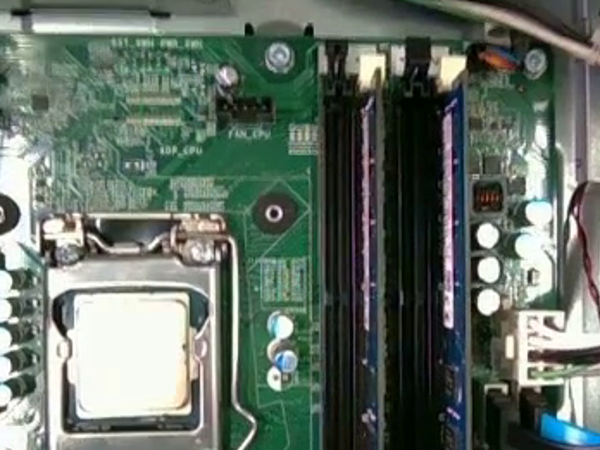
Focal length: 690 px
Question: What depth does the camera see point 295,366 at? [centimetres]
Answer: Approx. 18.7 centimetres.

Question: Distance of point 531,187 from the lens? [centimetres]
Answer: Approx. 19.1 centimetres.

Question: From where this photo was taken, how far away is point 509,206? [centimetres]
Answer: Approx. 18.9 centimetres.

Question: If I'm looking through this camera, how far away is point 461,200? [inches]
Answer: Approx. 6.6 inches.

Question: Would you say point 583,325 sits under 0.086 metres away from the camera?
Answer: No.

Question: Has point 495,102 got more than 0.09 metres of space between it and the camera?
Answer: Yes.

